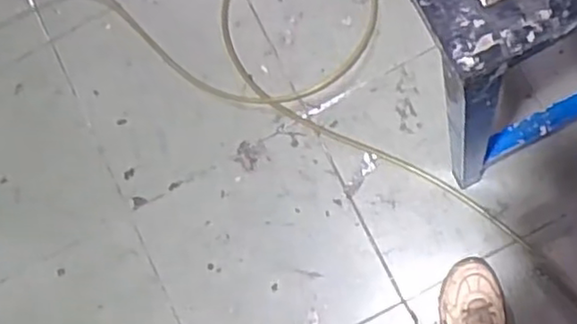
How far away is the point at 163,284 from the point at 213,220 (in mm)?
150

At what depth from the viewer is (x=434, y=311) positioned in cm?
123.4

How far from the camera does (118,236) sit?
136.9 cm

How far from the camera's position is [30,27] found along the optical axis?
147.3cm

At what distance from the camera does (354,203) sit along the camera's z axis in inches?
50.82

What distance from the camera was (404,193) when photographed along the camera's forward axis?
1.266 m

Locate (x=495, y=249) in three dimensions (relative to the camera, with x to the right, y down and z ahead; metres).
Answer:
(0.378, 0.161, 1.220)

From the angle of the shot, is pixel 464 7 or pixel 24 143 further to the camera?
pixel 24 143

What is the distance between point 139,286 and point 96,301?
0.269 ft

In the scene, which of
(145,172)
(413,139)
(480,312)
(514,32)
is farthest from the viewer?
(145,172)

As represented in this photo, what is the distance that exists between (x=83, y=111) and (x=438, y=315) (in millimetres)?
789

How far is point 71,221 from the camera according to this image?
1380 millimetres

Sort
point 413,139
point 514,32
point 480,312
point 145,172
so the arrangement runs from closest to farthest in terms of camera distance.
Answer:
1. point 514,32
2. point 480,312
3. point 413,139
4. point 145,172

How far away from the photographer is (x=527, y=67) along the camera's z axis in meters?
1.248

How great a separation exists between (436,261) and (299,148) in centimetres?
33.4

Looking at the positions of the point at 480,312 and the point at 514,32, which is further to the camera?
the point at 480,312

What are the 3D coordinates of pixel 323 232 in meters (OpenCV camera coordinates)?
(0.069, 0.132, 1.294)

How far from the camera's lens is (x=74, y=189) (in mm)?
1397

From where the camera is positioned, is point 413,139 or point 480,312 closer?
point 480,312

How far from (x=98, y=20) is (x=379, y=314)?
0.797 m

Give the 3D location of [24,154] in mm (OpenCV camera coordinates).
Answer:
(-499, -13, 1436)

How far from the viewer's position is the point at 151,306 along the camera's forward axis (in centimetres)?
134.4

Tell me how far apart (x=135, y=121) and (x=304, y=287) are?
0.467m
